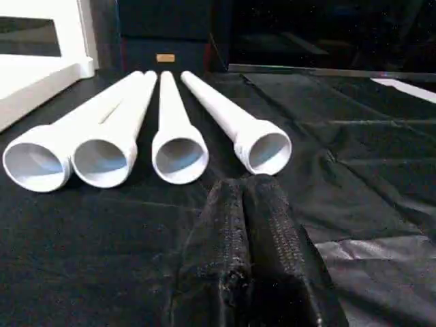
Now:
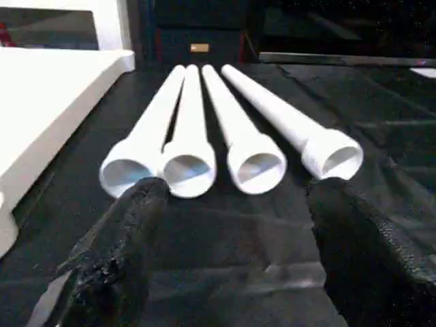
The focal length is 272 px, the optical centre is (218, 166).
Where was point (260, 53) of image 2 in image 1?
[229, 65]
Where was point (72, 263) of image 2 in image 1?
on the gripper
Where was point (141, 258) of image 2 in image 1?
on the gripper
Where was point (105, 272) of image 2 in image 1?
on the gripper
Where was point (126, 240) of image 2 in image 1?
on the gripper
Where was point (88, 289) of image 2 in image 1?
on the gripper
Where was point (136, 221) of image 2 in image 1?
on the gripper
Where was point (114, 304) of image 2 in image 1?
on the gripper
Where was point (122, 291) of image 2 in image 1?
on the gripper
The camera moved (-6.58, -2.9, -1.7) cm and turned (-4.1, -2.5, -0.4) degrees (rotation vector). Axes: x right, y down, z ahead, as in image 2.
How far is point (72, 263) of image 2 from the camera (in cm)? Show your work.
Same point in image 1: it moves with the camera, so can't triangulate
Estimated depth ≈ 6.1 cm
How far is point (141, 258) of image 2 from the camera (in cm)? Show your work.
Same point in image 1: it moves with the camera, so can't triangulate
Estimated depth ≈ 7.5 cm
